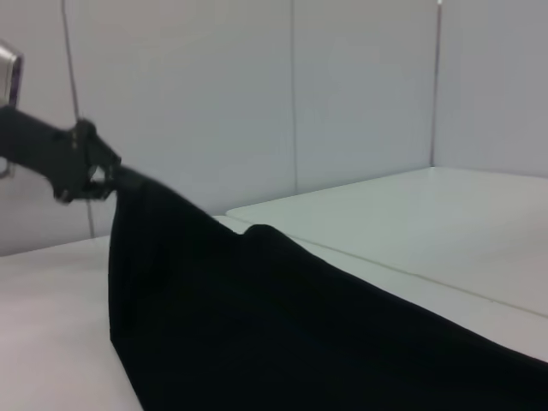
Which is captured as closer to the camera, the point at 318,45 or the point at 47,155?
the point at 47,155

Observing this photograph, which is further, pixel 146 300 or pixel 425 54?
pixel 425 54

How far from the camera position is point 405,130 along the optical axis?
1167 millimetres

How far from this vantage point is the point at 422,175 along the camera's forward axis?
1.149 m

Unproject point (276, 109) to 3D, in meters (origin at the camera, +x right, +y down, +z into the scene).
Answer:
(-0.006, -0.178, 0.947)

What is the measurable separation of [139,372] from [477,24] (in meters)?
1.003

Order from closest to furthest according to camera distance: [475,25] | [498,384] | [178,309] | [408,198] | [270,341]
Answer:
[498,384] → [270,341] → [178,309] → [408,198] → [475,25]

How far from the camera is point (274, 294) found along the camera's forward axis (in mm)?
508

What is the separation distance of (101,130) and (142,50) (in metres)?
0.135

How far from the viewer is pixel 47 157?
1.894 ft

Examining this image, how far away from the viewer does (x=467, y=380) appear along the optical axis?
35.7 centimetres

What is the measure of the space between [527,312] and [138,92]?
1.983ft

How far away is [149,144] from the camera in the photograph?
2.678 ft

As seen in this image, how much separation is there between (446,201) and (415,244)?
0.857 feet

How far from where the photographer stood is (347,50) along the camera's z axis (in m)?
1.020

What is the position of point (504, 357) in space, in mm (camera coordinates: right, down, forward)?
(161, 108, 375)

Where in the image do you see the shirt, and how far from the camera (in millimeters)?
[282,325], 443 millimeters

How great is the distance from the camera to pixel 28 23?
68.7 centimetres
